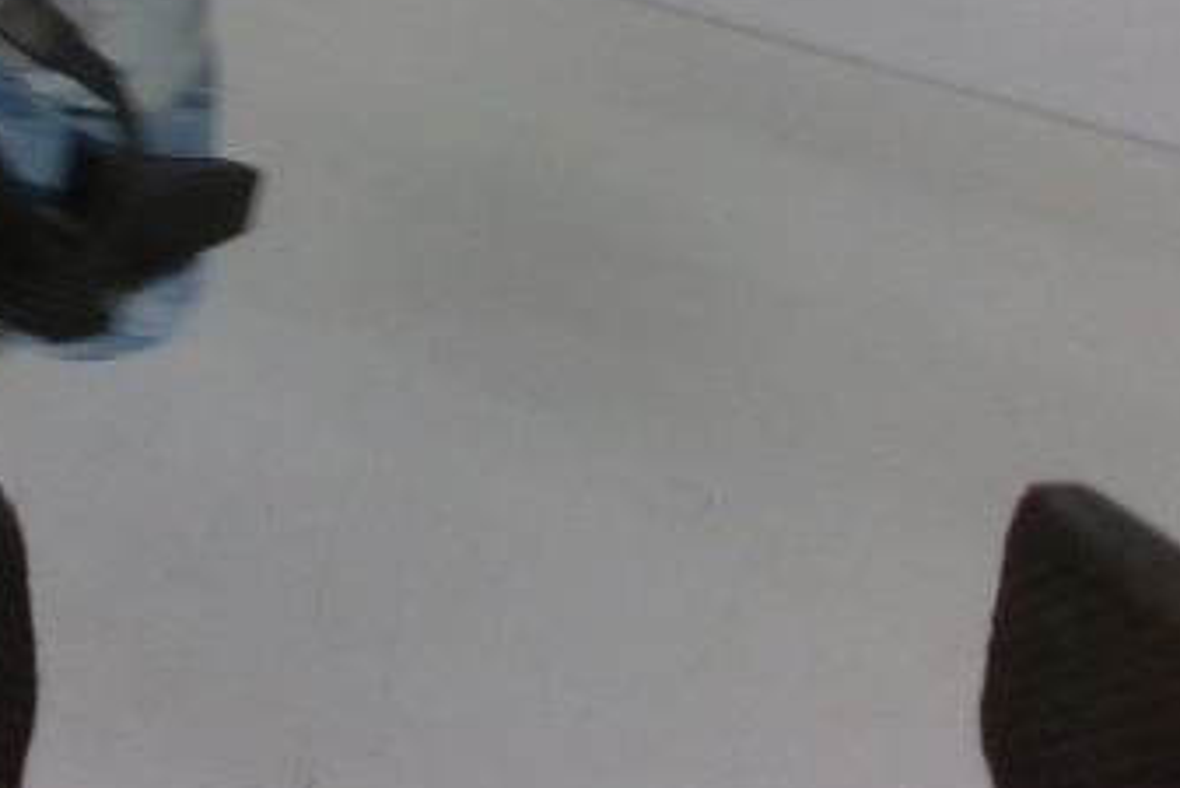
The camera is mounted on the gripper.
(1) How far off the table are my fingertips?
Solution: I'd estimate 35.2 cm.
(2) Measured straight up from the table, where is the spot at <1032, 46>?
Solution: Its height is 3.0 cm.
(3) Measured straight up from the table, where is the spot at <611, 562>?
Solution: It's 0.0 cm up.
